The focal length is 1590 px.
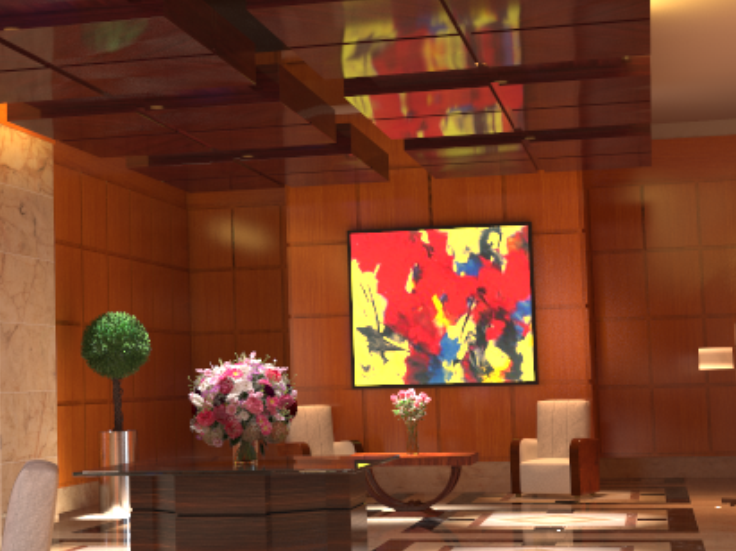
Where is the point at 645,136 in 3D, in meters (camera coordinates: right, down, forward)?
(2.41, -1.22, 14.13)

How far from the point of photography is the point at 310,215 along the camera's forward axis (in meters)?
17.6

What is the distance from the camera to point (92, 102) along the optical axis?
11.9 m

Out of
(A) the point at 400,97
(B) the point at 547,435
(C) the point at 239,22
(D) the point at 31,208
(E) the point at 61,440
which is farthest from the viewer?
(B) the point at 547,435

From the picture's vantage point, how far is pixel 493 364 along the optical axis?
56.1 feet

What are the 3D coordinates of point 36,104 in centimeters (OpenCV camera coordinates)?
(-252, -130, 1190)

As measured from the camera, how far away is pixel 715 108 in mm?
18275

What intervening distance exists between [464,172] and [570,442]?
2.88m

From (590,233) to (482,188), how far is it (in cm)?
247

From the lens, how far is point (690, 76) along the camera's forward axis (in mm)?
16220

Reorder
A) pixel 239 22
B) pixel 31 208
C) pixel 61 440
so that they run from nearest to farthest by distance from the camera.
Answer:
pixel 239 22 < pixel 31 208 < pixel 61 440

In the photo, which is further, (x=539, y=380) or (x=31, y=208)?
(x=539, y=380)

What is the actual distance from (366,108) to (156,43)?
2876mm

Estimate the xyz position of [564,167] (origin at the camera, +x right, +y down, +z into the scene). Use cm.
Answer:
(194, -108, 1599)

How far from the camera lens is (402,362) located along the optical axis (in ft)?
56.7

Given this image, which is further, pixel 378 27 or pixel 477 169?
pixel 477 169

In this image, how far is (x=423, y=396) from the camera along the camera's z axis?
14506mm

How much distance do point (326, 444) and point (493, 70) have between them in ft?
21.7

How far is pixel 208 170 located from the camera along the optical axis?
1528cm

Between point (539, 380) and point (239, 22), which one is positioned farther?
point (539, 380)

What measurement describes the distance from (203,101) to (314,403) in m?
6.35

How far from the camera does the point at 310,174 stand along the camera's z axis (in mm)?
15816

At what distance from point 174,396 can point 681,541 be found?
29.0 ft
